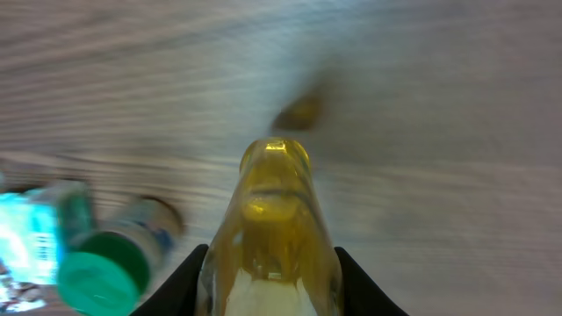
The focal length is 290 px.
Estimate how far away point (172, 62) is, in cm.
23.0
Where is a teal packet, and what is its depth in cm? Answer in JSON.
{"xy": [46, 214], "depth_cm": 23.7}
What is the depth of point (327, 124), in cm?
23.2
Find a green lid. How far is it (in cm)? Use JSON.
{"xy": [104, 276], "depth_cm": 20.5}
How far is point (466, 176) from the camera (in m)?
0.232
